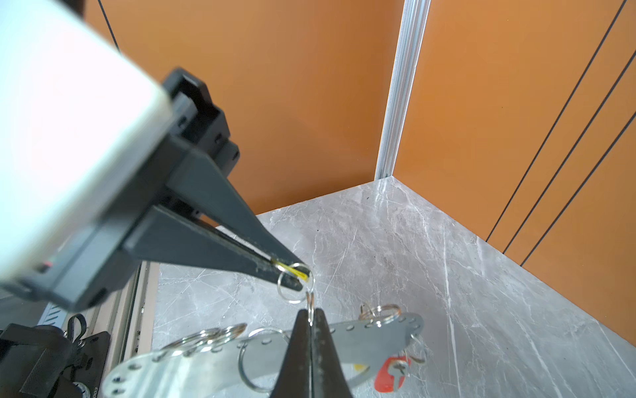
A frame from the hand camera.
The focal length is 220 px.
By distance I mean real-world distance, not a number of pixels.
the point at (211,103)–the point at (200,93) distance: 10 mm
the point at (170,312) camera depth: 397 mm
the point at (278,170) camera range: 612 mm
